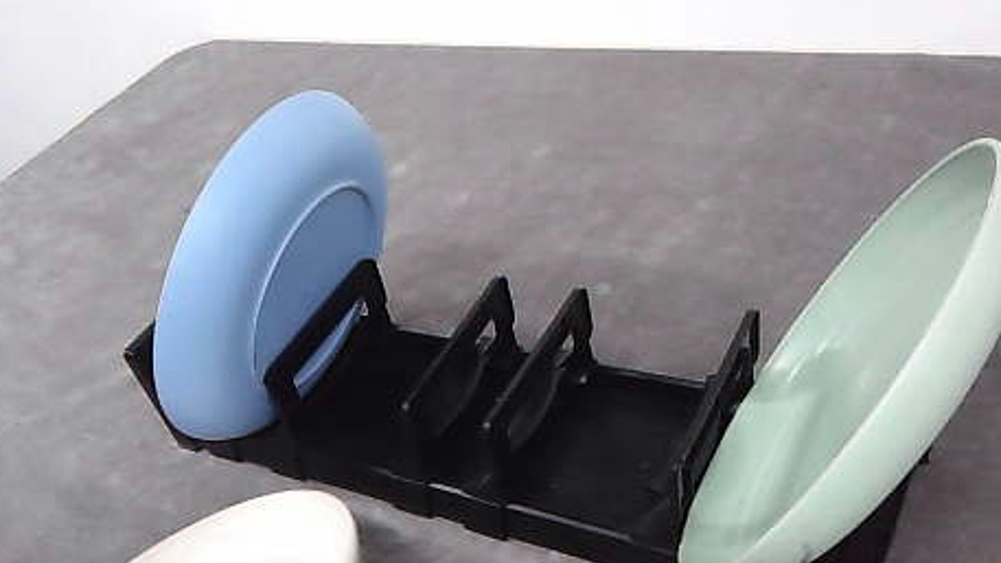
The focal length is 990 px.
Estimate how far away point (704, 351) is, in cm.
55.5
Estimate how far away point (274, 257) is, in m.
0.482
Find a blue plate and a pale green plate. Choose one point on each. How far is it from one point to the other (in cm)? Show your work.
Blue plate: pixel (290, 207), depth ≈ 47.9 cm
Pale green plate: pixel (910, 377), depth ≈ 29.7 cm
Difference in the image plane ≈ 22.6 cm
Depth difference = 47.9 - 29.7 = 18.2 cm
Total distance = √(difference in the image plane² + depth difference²) = √(22.6² + 18.2²) = 29.0 cm
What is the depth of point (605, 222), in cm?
66.8
